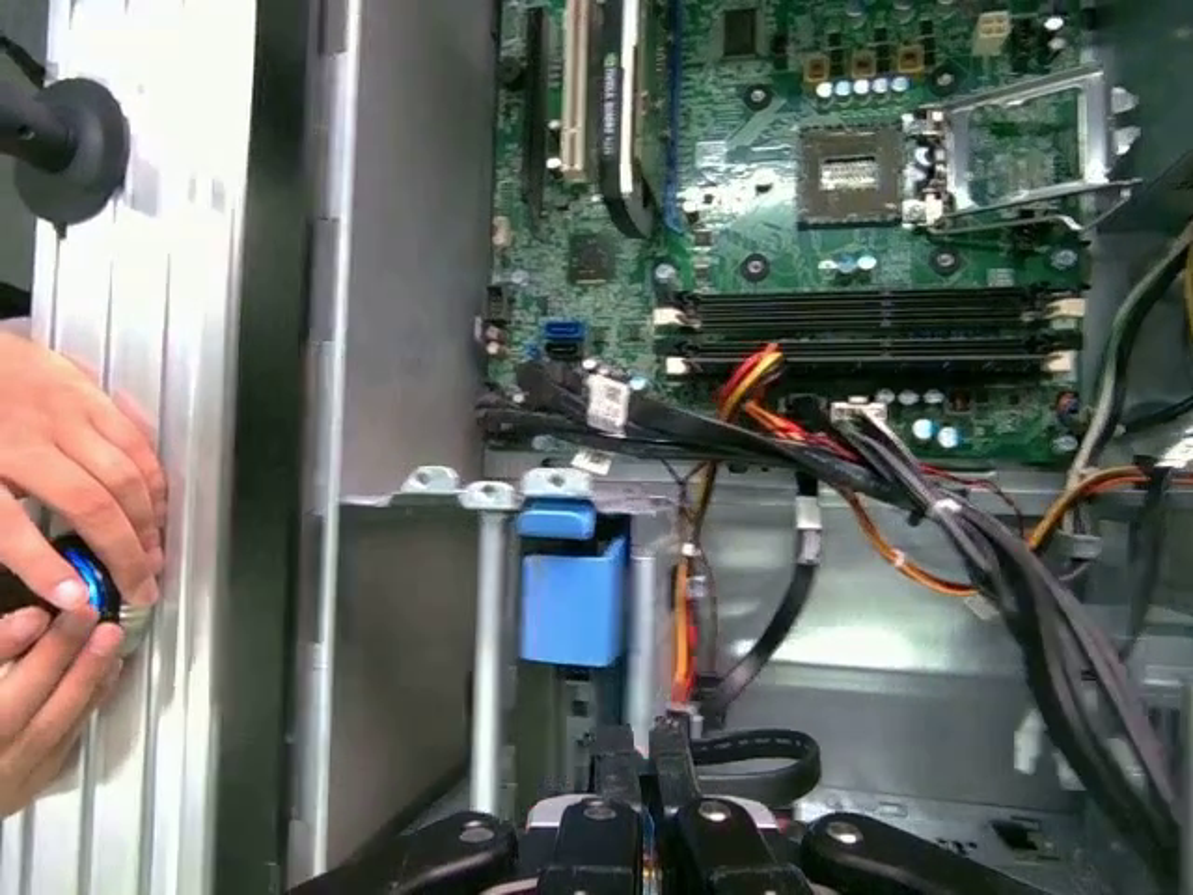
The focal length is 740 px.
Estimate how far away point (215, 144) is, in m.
0.401
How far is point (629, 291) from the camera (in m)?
0.325
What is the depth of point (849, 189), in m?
0.304
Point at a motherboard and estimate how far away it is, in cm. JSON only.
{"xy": [850, 185], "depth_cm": 30.5}
